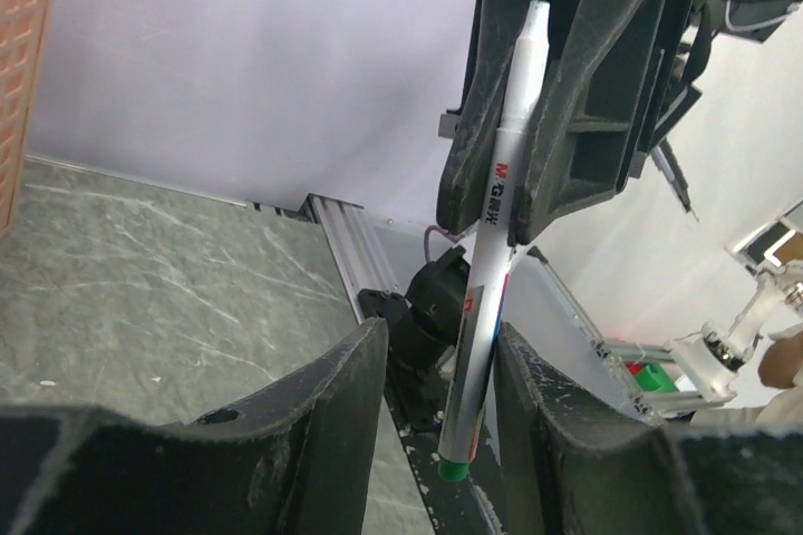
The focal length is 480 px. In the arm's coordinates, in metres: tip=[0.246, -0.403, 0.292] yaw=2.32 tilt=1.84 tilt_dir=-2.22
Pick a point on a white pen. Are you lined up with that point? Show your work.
White pen: at (491, 259)
Spot straight below the gripper: (439, 326)
Error right in the image ≈ -0.005 m (measured parallel to the ground, though from here the point appears right of the landing spot)
Error up in the image ≈ -0.014 m (measured parallel to the ground, though from here the point appears above the landing spot)
Image right, in the arm's axes = (cos(yaw), sin(yaw)) = (cos(2.32), sin(2.32)) = (-0.681, 0.732)
Image up, in the arm's axes = (-sin(yaw), cos(yaw)) = (-0.732, -0.681)
Move = error right × image right + error up × image up = -0.005 × (-0.681, 0.732) + (-0.014) × (-0.732, -0.681) = (0.014, 0.006) m
New position = tip + move = (0.246, -0.403) + (0.014, 0.006) = (0.260, -0.397) m
Distance to move = √(0.014² + 0.006²) = 0.015 m
Lined up (within 0.02 m)? 0.015 < 0.02, so yes
